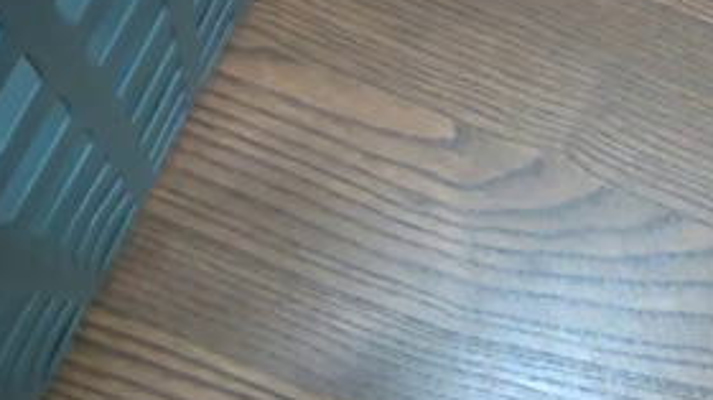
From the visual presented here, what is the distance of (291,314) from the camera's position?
32.4 centimetres

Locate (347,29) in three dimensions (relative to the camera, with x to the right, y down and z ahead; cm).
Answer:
(-0.3, -7.2, 35.1)

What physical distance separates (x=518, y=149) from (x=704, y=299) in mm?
100

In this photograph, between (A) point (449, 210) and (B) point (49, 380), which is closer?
(B) point (49, 380)

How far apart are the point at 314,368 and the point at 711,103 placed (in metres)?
0.205

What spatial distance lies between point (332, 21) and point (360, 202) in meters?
0.078

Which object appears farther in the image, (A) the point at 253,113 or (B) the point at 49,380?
(A) the point at 253,113

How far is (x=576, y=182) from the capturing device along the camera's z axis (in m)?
0.340

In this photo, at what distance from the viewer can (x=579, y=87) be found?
1.146ft

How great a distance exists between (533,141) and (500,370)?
0.315 ft

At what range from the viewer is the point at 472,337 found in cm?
32.5

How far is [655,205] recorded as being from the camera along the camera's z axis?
0.339 metres

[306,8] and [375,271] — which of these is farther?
[306,8]

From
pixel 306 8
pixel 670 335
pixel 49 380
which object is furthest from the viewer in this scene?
pixel 306 8

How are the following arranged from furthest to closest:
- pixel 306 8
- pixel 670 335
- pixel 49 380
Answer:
pixel 306 8, pixel 670 335, pixel 49 380

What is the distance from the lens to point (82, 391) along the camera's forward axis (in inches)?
12.43

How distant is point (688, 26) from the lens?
357 mm

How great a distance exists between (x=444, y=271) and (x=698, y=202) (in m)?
0.114

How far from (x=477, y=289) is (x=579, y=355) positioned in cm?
4.9

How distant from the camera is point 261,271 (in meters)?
0.328

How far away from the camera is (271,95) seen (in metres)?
0.343

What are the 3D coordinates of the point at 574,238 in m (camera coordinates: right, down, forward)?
(0.090, 0.016, 0.335)

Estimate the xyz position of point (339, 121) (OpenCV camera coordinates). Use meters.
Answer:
(-0.006, -0.032, 0.342)
